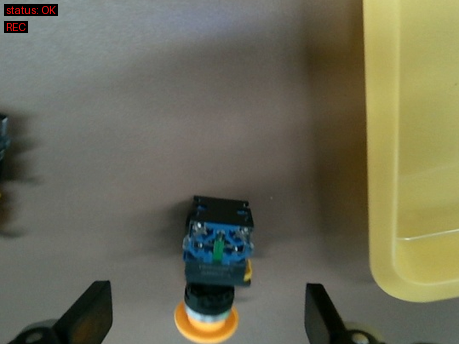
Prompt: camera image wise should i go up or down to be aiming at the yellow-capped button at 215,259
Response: up

